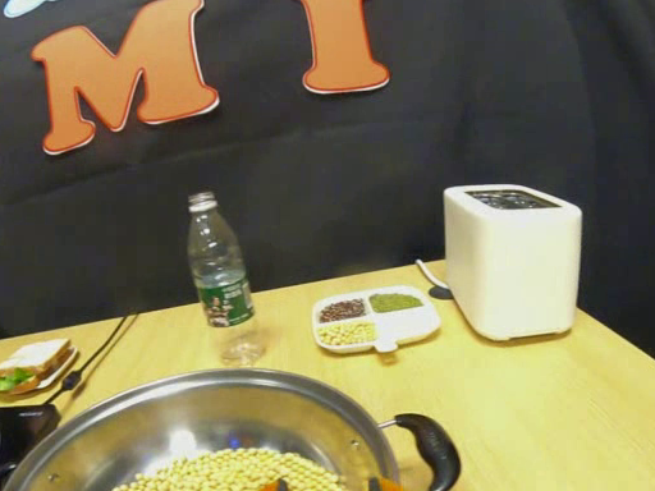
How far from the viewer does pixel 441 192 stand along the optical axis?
0.789 meters

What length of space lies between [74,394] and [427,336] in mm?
475

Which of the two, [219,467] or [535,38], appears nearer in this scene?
[219,467]

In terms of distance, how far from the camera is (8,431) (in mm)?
280

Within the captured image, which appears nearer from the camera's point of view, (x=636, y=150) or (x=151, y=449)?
(x=151, y=449)

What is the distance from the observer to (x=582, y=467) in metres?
0.217

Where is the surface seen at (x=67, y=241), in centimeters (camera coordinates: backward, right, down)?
(-72.7, -53.6, -3.2)

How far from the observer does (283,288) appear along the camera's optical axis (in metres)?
0.725

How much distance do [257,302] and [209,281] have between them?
0.765ft

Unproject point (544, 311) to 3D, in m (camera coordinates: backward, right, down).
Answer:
(-0.395, 0.236, 0.073)

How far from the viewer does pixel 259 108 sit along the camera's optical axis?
2.369ft

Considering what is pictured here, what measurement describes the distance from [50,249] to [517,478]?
901 mm

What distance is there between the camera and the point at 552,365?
36.0cm

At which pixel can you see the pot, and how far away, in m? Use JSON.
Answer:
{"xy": [168, 427], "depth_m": 0.296}

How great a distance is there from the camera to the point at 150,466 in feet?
0.892

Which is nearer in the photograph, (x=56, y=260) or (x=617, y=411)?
(x=617, y=411)

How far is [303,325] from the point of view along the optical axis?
0.562m

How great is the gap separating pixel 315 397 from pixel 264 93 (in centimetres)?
64.0
